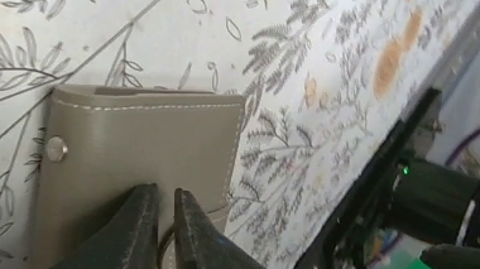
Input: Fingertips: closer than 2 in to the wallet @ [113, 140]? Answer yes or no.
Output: yes
